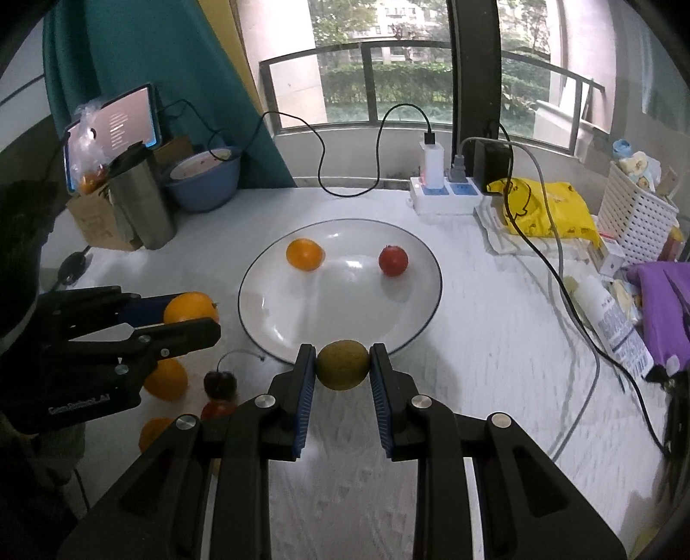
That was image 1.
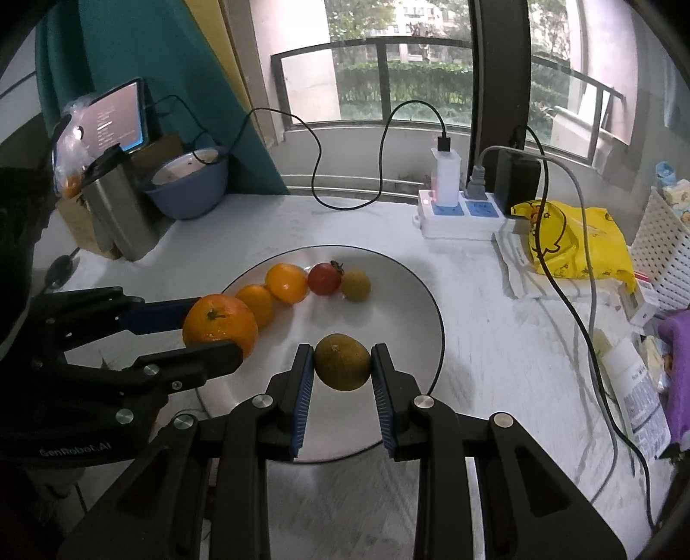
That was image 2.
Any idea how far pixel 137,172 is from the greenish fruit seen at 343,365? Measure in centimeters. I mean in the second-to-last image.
37.5 centimetres
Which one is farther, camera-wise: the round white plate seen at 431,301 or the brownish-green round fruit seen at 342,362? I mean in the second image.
The round white plate
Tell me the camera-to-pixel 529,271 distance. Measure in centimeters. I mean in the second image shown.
19.3 centimetres
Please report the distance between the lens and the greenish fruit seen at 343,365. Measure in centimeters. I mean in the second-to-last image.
10.9 centimetres
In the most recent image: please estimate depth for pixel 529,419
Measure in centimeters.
12.6 centimetres
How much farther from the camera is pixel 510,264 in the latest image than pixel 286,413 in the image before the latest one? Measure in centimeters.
13.4 centimetres
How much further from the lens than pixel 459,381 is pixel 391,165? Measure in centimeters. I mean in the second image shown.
148.2 centimetres
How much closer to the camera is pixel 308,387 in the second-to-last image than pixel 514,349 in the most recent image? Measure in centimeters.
6.9 centimetres
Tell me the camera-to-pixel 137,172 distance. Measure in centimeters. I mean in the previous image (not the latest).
26.5 centimetres
